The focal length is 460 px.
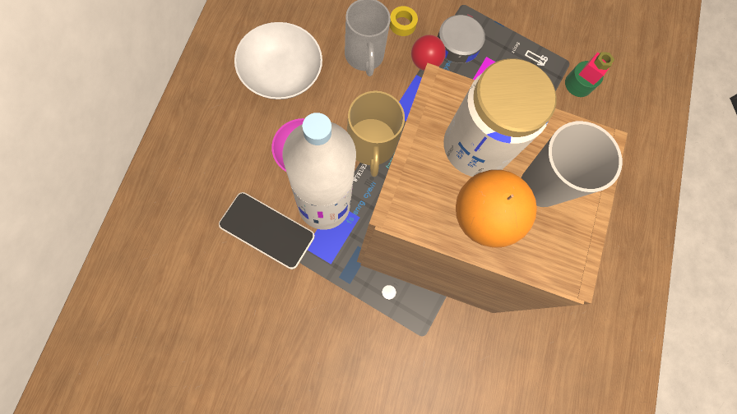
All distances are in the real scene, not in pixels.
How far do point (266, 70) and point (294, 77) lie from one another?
52mm

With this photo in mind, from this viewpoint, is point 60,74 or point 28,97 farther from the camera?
point 60,74

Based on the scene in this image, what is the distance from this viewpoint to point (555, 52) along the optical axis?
0.883 meters

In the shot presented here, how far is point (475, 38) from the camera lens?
2.748 feet

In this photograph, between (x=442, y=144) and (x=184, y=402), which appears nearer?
(x=442, y=144)

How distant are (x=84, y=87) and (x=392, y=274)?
598 millimetres

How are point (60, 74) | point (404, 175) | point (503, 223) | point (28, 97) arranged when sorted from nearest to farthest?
1. point (503, 223)
2. point (404, 175)
3. point (28, 97)
4. point (60, 74)

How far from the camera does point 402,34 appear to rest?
0.865 metres

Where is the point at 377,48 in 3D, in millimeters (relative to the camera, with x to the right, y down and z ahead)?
(16, -273, 785)

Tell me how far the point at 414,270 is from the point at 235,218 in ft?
1.025

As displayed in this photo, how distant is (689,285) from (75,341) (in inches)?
69.53

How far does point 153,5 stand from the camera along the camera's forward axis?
0.882 m

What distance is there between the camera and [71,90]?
736 millimetres

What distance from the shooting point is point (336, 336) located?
72.1 cm

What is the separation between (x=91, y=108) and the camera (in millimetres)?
796

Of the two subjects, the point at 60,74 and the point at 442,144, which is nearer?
the point at 442,144

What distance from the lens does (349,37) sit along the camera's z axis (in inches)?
30.31

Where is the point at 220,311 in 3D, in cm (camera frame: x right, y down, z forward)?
(-23.2, 16.4, 71.8)

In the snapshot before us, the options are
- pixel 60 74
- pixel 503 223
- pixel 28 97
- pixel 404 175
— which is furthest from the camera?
pixel 60 74

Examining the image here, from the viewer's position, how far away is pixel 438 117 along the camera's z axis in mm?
515

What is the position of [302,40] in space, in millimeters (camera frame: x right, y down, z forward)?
(-119, -300, 824)

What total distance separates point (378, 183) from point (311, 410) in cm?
37.6

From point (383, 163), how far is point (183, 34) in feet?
1.916
